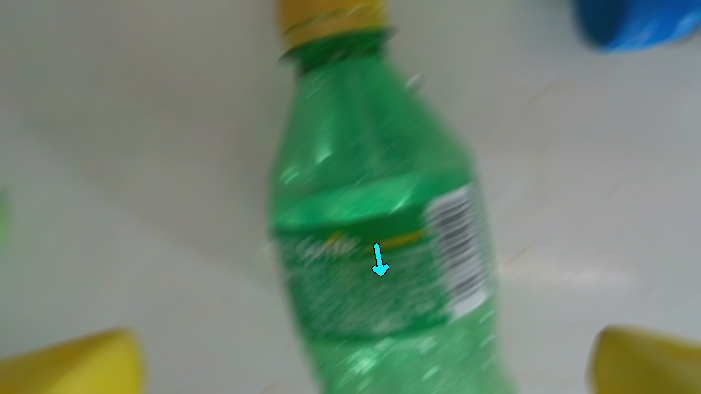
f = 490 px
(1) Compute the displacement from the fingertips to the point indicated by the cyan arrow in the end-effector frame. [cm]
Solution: right by 0.4 centimeters, up by 0.1 centimeters, forward by 2.4 centimeters
